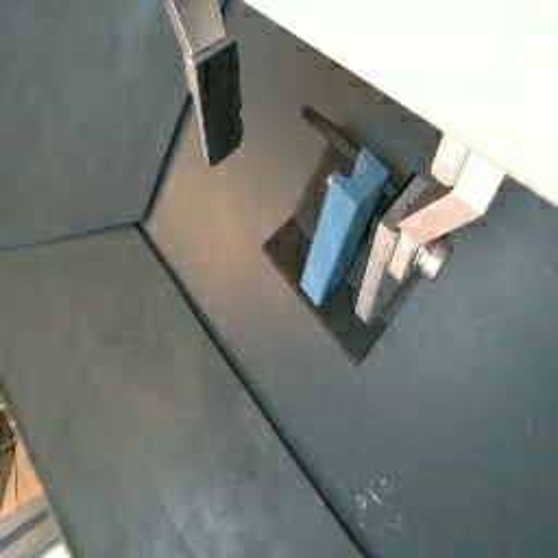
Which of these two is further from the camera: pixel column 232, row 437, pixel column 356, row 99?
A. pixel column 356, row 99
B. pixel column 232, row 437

B

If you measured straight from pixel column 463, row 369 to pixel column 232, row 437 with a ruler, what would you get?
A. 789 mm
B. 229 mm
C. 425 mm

B

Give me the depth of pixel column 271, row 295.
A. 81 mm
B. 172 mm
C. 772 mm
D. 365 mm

D

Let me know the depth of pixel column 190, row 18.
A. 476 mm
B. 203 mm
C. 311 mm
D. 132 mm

D

